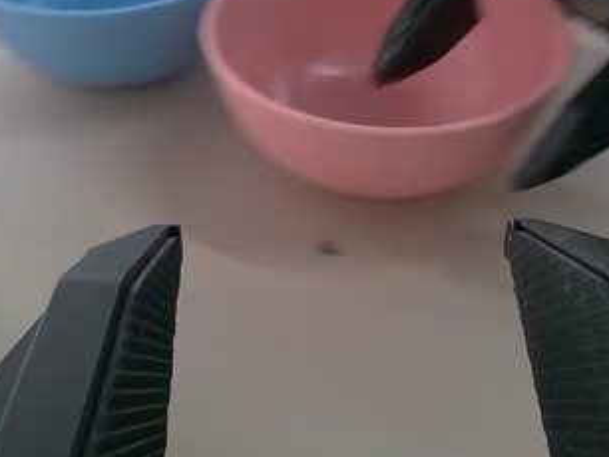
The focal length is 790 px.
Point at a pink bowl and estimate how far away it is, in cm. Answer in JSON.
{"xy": [289, 36], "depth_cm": 33.9}
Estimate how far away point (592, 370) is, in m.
0.08
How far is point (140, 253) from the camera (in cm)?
8.7
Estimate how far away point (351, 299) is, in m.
0.27
